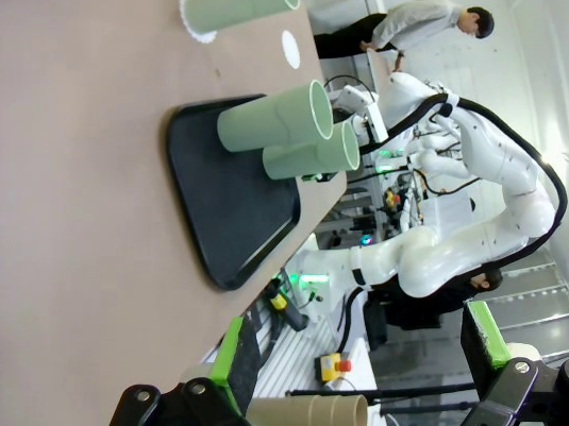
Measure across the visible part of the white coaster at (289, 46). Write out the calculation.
Physical span ≈ 10.3 cm
Edge pixels: (286, 29), (296, 69)
Span in the image = √((296 − 286)² + (69 − 29)²) = 41 px
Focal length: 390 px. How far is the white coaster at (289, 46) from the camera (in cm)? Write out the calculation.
Distance from the camera = focal length × physical span / span in the image = 390 × 10.3 / 41 = 98.0 cm
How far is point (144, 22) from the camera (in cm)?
42.9
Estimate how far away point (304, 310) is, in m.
0.990
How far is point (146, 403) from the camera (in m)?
0.081
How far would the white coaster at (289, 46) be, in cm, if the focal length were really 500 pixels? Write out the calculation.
Distance from the camera = focal length × physical span / span in the image = 500 × 10.3 / 41 = 125.6 cm
